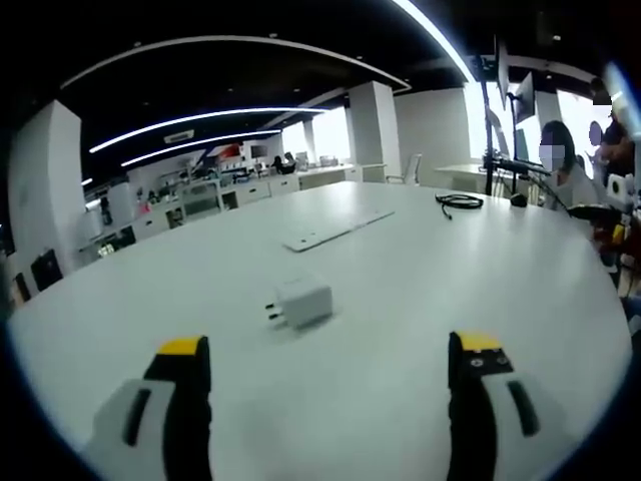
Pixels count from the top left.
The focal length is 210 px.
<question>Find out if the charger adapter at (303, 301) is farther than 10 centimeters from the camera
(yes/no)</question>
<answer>Yes</answer>
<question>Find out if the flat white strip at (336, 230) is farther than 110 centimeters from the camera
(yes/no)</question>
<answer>No</answer>
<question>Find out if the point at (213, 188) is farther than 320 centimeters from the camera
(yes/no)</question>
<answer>No</answer>
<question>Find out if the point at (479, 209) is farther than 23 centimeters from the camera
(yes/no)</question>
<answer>Yes</answer>
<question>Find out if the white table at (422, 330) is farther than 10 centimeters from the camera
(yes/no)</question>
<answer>Yes</answer>
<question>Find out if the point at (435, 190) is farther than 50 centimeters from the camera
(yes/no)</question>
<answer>Yes</answer>
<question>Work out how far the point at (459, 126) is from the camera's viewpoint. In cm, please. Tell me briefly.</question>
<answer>Seen from the camera, the point at (459, 126) lies at a depth of 359.9 centimeters.</answer>
